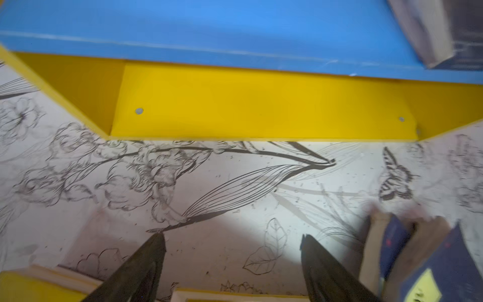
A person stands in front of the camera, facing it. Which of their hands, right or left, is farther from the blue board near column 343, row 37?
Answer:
right
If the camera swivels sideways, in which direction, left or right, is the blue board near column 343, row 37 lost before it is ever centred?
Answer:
left
